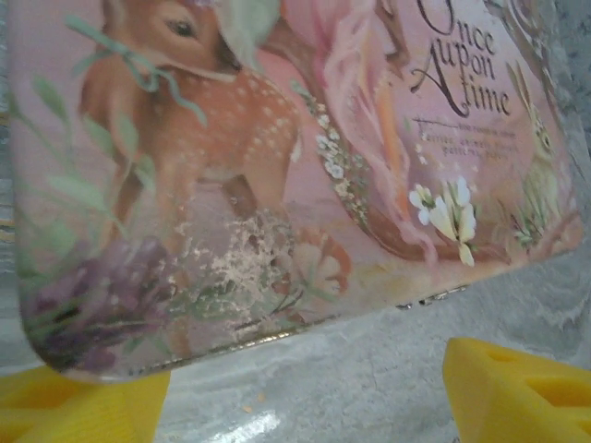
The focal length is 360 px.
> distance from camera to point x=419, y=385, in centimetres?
22.7
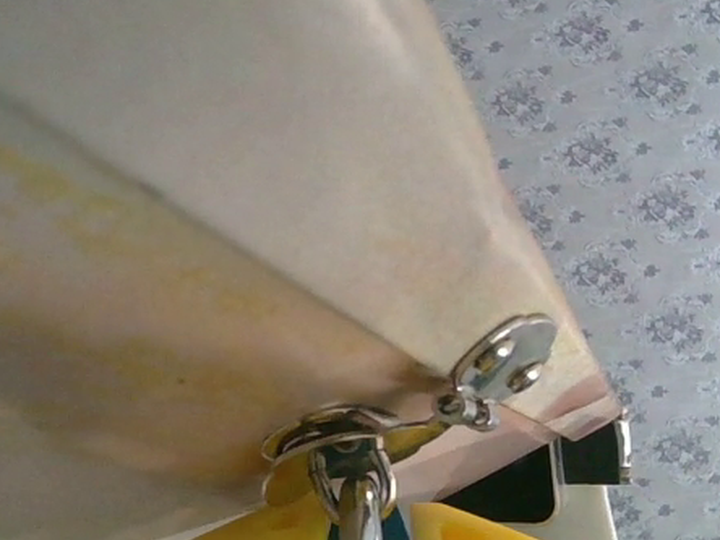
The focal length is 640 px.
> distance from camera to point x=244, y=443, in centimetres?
7.9
